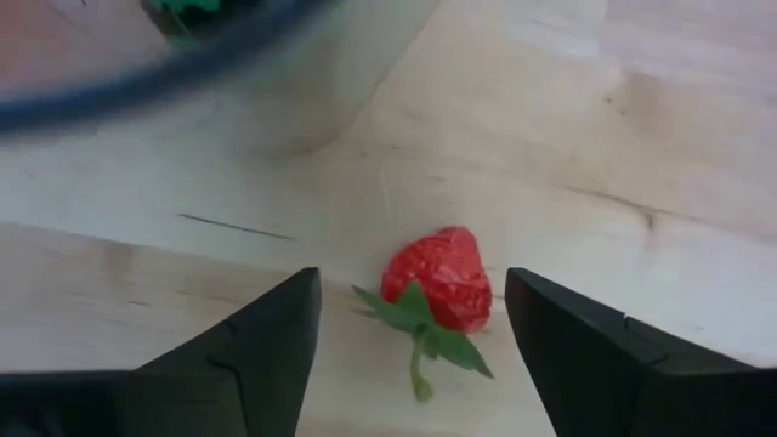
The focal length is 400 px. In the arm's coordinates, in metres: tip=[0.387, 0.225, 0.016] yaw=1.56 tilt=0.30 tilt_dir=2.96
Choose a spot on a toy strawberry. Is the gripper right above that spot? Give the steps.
Toy strawberry: at (441, 281)
Where the gripper would land: (420, 279)
Gap right in the picture ~ 0.006 m
Gap up in the picture ~ -0.001 m
Picture right, in the arm's axes = (cos(yaw), sin(yaw)) = (cos(1.56), sin(1.56)) = (0.011, 1.000)
Picture up, in the arm's axes = (-sin(yaw), cos(yaw)) = (-1.000, 0.011)
Move = gap right * picture right + gap up * picture up = 0.006 * (0.011, 1.000) + (-0.001) * (-1.000, 0.011) = (0.001, 0.006) m
New position = tip + move = (0.387, 0.225) + (0.001, 0.006) = (0.388, 0.231) m
Length of the move = sqrt(0.001**2 + 0.006**2) = 0.006 m
Lined up (within 0.02 m)? 0.006 < 0.02, so yes
